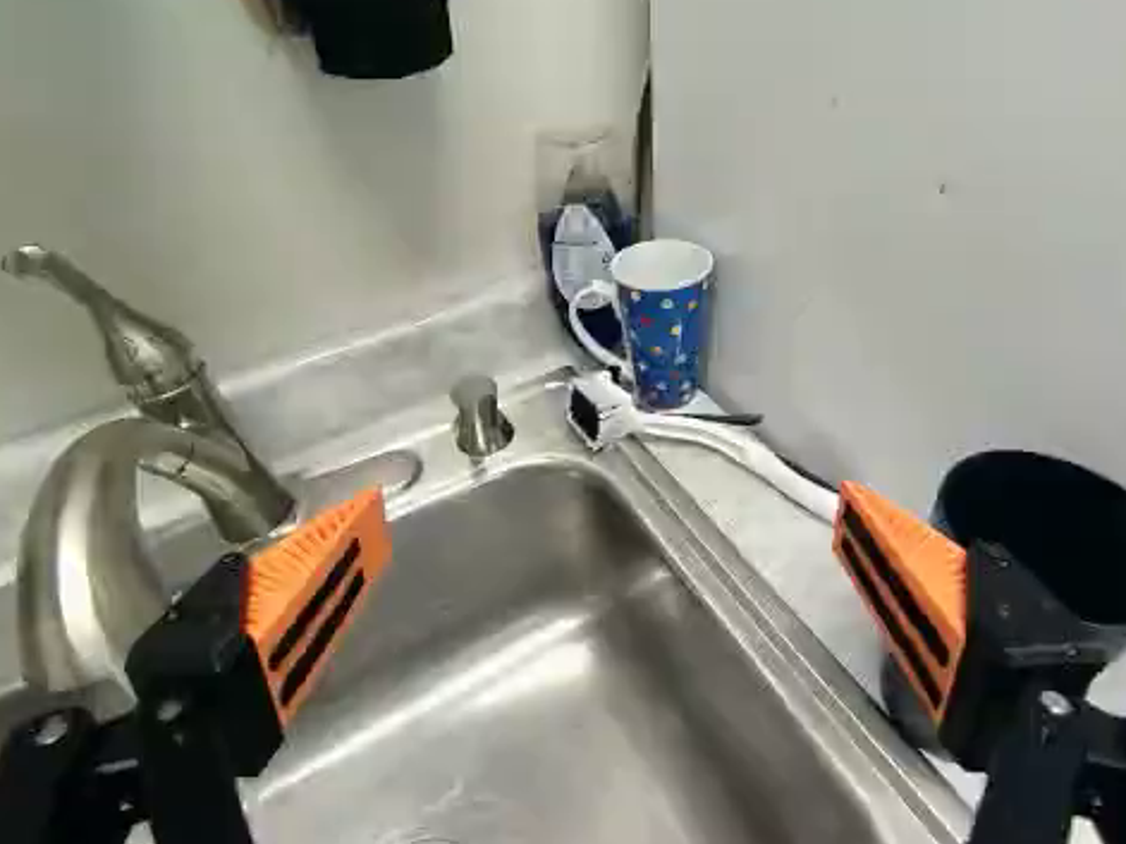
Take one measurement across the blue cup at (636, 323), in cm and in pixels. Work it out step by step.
Actual size ≈ 12.8 cm
Endpoints: (631, 380), (645, 242)
Size in pixels = √((645 − 631)² + (380 − 242)²) = 139 px
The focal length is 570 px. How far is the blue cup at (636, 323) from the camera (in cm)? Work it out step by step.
Distance = focal length × actual size / size in pixels = 570 × 12.8 / 139 = 52.5 cm
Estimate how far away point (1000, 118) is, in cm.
26.1
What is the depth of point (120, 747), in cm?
10.2
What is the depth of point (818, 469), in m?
0.460
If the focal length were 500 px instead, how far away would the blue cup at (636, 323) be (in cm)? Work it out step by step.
Distance = focal length × actual size / size in pixels = 500 × 12.8 / 139 = 46.0 cm
